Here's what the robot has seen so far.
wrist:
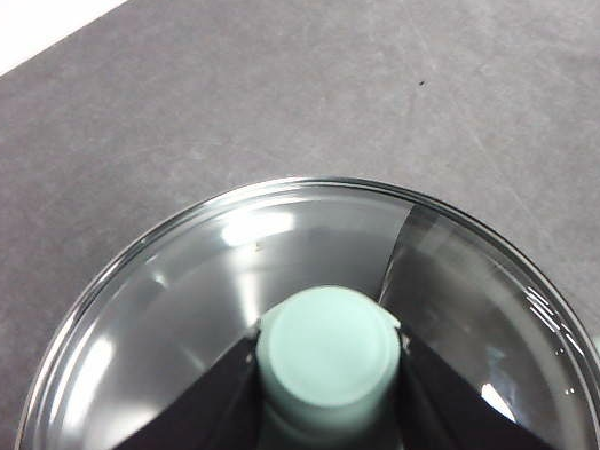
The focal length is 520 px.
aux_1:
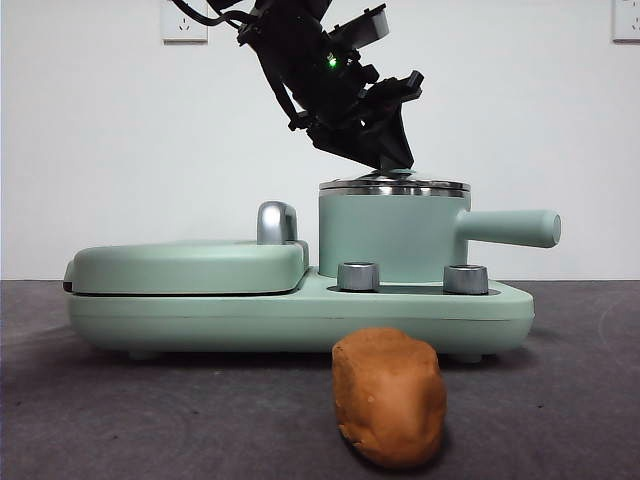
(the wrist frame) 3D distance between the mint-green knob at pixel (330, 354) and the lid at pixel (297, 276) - 78 mm
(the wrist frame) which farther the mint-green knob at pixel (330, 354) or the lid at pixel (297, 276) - The lid
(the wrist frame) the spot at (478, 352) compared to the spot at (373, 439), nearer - The spot at (373, 439)
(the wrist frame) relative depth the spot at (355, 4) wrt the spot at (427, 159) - 114 mm
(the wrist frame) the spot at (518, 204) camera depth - 353 mm
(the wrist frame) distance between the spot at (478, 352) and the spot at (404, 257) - 38 mm
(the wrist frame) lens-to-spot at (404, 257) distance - 175 mm
